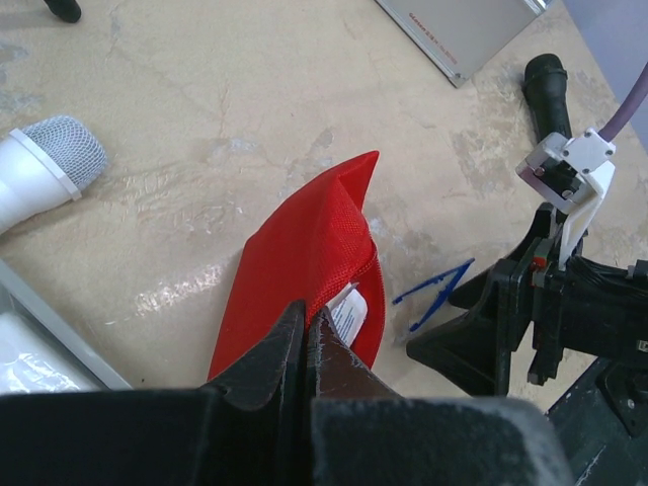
Of the surface at [431, 383] and the surface at [374, 73], the one with the larger depth is the surface at [374, 73].
Comparing the surface at [452, 78] with the surface at [530, 159], the object at greater depth is the surface at [452, 78].
The z-distance from the camera to the surface at [354, 306] is 19.8 cm.
Comparing how far the surface at [54, 192] and the surface at [199, 204] are from the camera, the farther is the surface at [199, 204].
